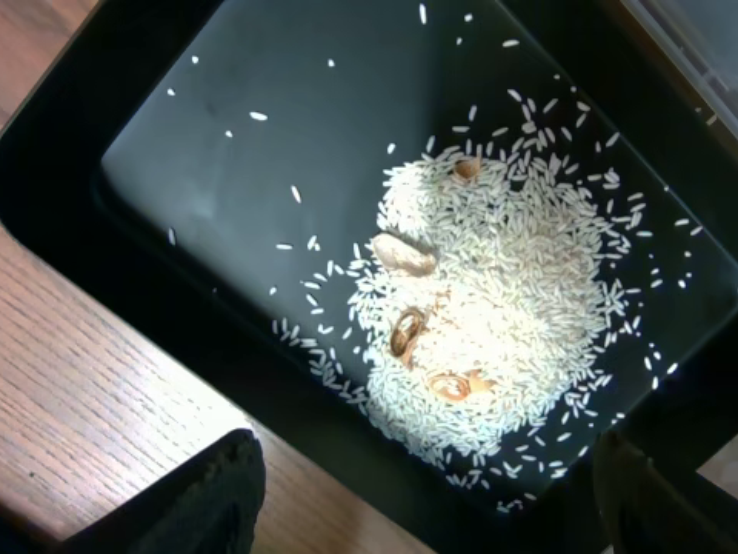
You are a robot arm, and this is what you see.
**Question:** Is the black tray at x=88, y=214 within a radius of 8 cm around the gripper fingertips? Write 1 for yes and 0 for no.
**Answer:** 0

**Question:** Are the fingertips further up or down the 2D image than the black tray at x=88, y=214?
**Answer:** down

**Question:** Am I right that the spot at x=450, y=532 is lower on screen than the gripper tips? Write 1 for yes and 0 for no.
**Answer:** 1

